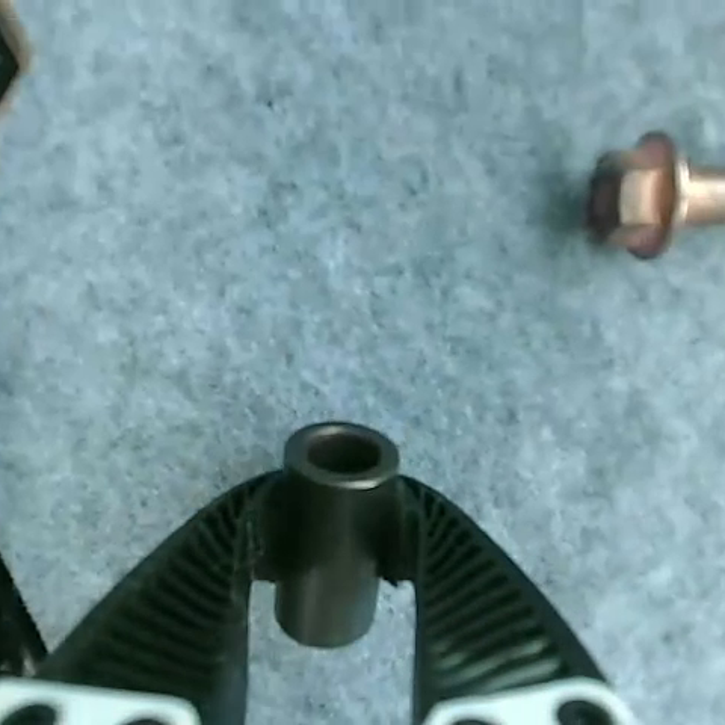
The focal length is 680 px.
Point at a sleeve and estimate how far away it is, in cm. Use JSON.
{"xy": [328, 567], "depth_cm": 11.0}
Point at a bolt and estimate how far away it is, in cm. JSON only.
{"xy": [718, 198], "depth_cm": 11.1}
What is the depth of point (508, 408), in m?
0.127
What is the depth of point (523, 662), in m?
0.082
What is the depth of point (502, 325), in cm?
12.5
